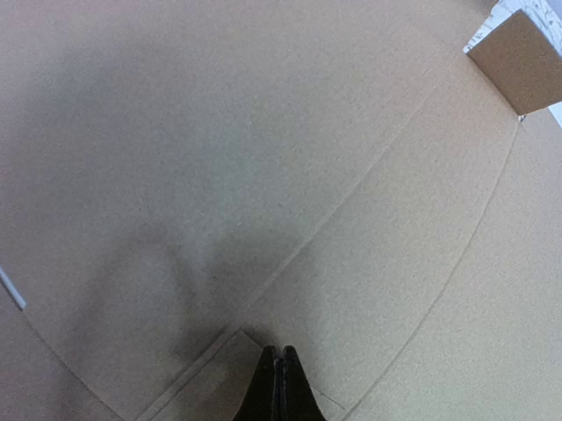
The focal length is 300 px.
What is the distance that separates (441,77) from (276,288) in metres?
0.135

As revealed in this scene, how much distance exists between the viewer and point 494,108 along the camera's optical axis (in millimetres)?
139

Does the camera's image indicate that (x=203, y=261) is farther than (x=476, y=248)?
No

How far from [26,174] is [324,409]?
5.86 inches

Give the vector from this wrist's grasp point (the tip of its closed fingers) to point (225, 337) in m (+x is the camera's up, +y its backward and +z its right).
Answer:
(0.008, -0.002, -0.019)

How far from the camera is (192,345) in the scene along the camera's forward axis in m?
0.092

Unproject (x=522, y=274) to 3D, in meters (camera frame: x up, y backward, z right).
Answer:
(-0.037, -0.123, 0.133)

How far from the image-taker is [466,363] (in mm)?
108

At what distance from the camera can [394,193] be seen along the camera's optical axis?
0.379ft

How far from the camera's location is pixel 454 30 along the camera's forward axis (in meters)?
0.147

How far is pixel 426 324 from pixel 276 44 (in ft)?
0.448

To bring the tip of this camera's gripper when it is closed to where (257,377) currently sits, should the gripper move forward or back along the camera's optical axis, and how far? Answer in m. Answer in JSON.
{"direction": "back", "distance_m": 0.020}

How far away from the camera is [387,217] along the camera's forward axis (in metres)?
0.113

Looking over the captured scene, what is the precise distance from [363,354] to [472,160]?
0.347 feet

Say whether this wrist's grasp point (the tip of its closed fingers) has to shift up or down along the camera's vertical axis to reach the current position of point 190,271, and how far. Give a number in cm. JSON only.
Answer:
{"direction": "up", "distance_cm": 3.0}

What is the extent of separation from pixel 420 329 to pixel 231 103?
0.390ft

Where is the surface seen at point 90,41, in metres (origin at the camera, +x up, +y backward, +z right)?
(0.075, -0.104, -0.086)

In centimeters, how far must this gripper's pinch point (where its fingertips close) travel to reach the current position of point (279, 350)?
0.4

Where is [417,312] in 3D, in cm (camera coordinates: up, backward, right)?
(-4.4, -10.9, 5.7)

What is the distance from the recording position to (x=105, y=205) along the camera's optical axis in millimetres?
95

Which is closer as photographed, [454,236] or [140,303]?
[140,303]

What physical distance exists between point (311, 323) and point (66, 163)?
110 millimetres

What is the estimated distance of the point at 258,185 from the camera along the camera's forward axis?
0.106 metres

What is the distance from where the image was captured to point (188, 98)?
0.107m
